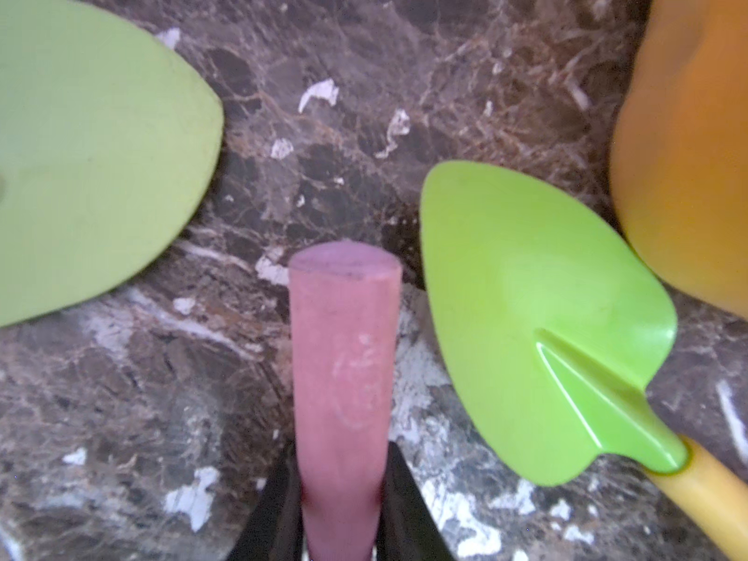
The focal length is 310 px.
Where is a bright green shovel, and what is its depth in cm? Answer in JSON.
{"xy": [534, 316], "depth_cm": 9.2}
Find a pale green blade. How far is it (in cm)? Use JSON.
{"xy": [25, 169], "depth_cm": 8.2}
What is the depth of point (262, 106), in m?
0.091
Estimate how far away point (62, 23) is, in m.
0.080
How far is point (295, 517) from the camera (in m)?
0.071
